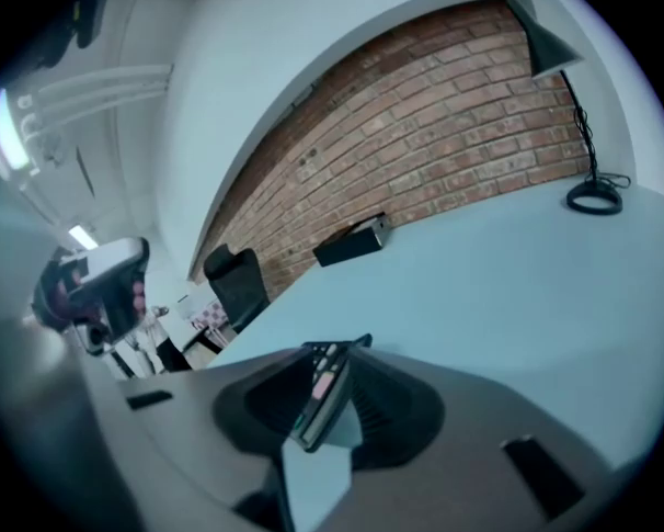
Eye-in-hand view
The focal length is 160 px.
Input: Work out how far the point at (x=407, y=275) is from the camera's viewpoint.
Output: 29.9cm
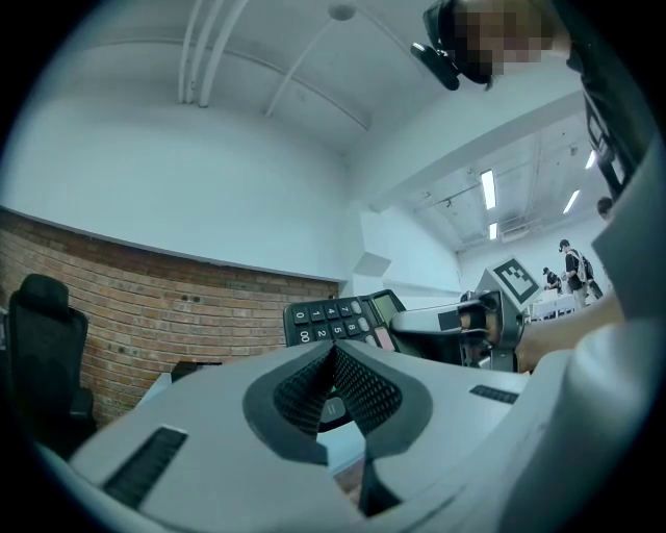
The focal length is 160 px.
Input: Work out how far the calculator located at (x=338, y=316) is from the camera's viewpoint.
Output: 15.6cm
